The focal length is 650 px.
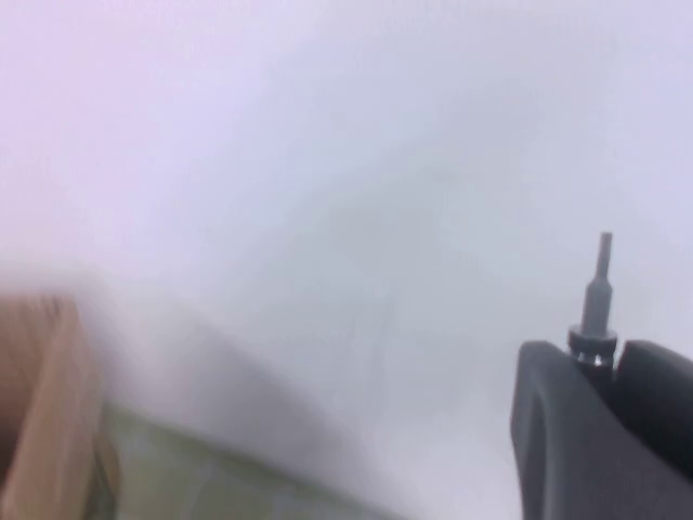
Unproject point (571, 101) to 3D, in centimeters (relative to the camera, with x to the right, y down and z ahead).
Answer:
(9.0, -6.9, 26.4)

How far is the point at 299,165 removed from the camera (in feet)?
1.082

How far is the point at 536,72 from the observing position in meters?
0.264

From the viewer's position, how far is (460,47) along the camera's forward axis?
0.272 m

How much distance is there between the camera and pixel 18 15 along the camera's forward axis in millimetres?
356

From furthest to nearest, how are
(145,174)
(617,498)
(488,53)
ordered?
(145,174)
(488,53)
(617,498)

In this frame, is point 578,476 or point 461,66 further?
point 461,66

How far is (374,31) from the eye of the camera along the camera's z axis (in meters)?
0.284

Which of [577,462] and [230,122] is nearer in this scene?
[577,462]

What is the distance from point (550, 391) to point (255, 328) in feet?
1.021

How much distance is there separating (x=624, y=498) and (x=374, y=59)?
250 millimetres

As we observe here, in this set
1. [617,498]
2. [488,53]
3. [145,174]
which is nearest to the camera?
[617,498]

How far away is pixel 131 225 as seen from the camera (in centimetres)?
40.1

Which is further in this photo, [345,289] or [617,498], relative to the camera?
[345,289]

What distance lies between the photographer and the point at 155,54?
0.341 metres

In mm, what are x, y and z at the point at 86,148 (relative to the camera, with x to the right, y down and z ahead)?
(-151, -73, 386)

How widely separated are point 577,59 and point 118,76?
23.6cm

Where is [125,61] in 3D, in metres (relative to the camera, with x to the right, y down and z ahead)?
(-0.116, -0.113, 0.351)

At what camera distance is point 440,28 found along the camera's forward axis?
0.272 m

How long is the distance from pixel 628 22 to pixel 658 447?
193mm

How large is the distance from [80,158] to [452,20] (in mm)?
235

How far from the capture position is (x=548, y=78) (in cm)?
26.3

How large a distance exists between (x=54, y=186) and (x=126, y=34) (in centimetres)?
11.4
